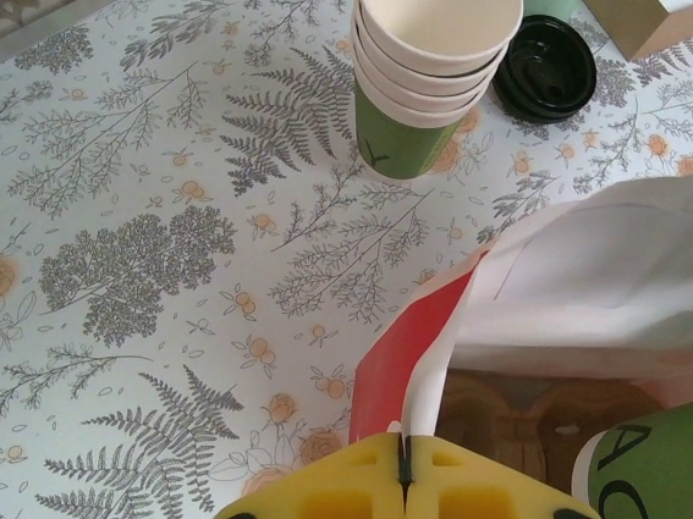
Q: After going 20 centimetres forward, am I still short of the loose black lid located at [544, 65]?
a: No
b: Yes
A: b
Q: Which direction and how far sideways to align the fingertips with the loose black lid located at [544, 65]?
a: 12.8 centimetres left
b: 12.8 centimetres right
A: b
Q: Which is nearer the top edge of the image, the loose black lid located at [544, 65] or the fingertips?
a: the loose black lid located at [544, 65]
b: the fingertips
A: a
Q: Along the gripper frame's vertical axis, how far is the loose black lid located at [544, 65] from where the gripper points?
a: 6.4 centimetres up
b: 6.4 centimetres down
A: a
